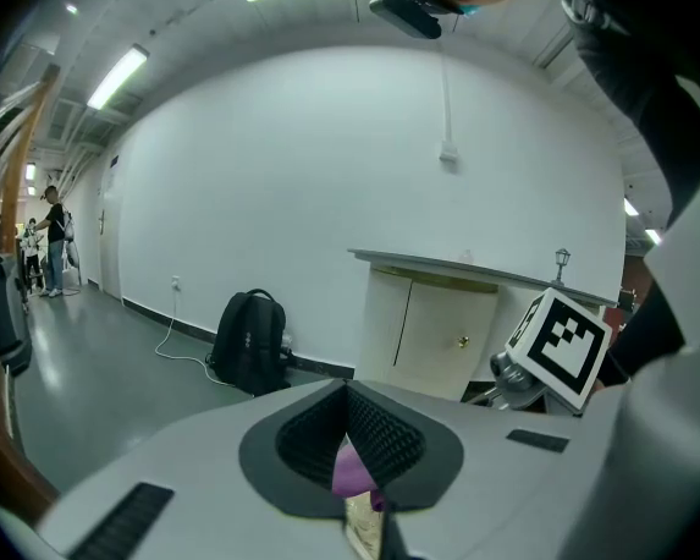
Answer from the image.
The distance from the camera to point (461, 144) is 0.766 m.
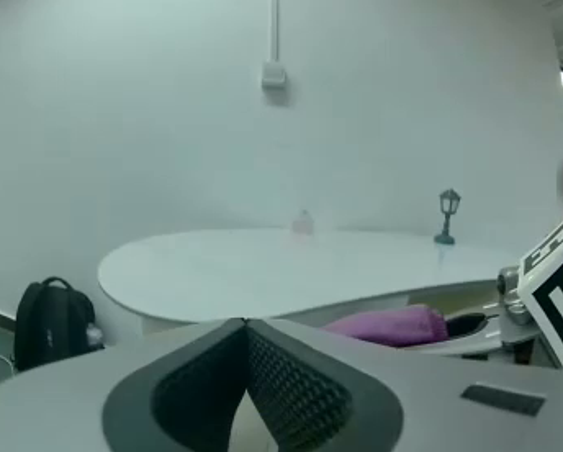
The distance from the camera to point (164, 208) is 0.881 m.
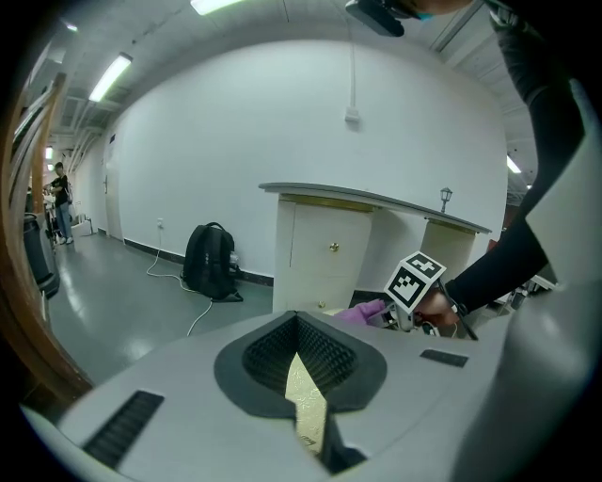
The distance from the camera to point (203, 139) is 0.874 m.
